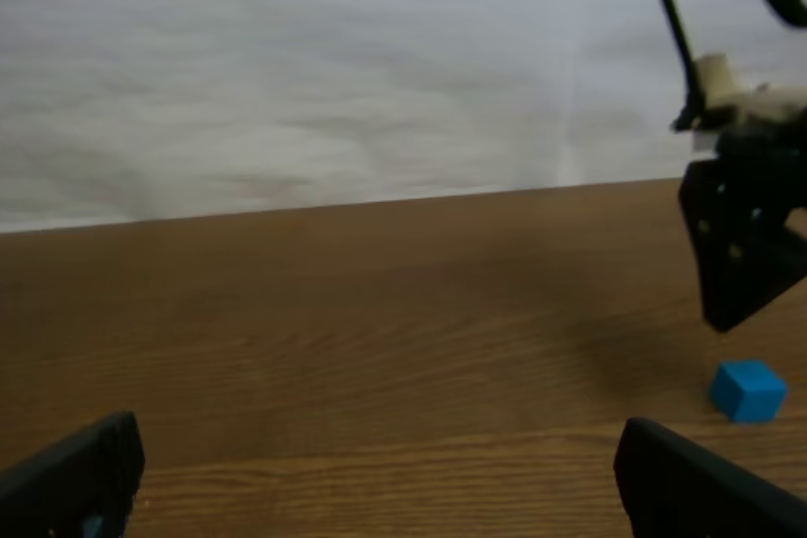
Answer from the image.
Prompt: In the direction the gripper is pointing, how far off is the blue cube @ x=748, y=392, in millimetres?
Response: 172mm

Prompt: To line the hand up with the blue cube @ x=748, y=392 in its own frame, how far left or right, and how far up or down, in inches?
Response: Right: 8.4in; down: 4.9in

